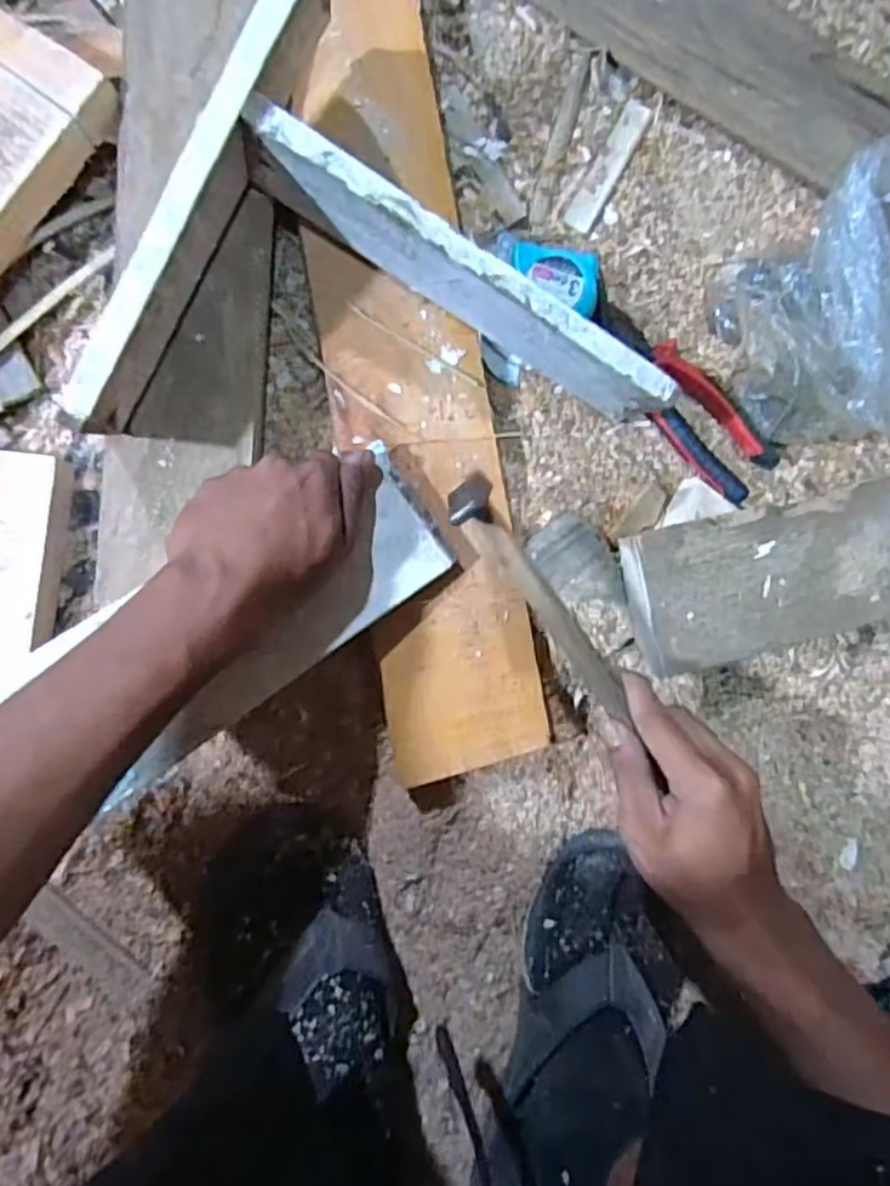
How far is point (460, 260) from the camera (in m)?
0.396
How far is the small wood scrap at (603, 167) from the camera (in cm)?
50.8
